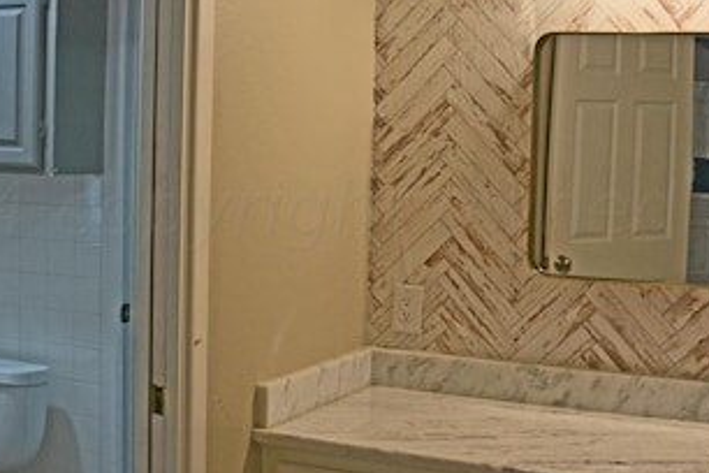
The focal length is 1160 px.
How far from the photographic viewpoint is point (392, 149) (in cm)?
309

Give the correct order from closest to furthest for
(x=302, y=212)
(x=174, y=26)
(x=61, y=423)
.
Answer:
(x=174, y=26) → (x=302, y=212) → (x=61, y=423)

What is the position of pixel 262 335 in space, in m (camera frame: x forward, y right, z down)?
(2.64, -0.21, 0.22)

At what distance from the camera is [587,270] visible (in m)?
2.91

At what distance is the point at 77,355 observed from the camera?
3.59 metres

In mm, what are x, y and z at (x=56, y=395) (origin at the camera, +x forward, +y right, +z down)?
(3641, -931, 496)

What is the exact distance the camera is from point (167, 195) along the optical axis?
234 centimetres

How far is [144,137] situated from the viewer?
2.34 metres

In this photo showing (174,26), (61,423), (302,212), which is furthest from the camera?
(61,423)

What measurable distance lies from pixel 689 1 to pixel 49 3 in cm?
180

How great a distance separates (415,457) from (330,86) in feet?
3.12

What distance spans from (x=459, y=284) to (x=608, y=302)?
390 millimetres

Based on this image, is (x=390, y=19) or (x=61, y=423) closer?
(x=390, y=19)

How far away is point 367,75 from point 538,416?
3.25 feet

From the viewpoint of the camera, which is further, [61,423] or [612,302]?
[61,423]

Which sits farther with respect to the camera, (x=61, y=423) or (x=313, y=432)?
(x=61, y=423)

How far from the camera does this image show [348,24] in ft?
9.68

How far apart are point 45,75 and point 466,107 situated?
4.09 feet

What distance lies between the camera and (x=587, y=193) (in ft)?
9.55

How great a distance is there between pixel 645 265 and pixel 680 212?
157mm

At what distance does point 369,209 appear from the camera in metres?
3.12

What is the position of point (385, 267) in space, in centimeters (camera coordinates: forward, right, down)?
(312, 8, 8)

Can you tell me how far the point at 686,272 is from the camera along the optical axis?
9.22 feet
